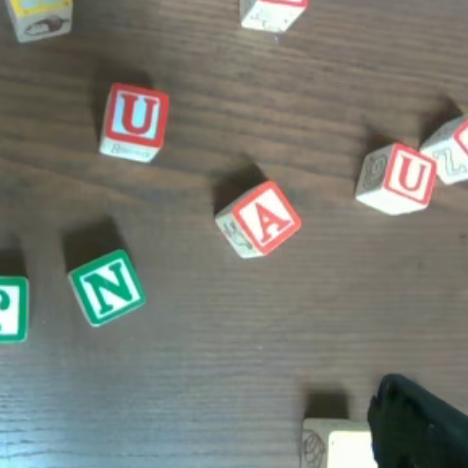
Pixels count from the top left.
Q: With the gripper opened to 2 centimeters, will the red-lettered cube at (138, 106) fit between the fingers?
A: No.
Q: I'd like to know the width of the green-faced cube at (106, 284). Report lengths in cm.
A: 3.1 centimeters.
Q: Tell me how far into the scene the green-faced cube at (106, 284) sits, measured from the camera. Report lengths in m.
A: 0.254 meters.
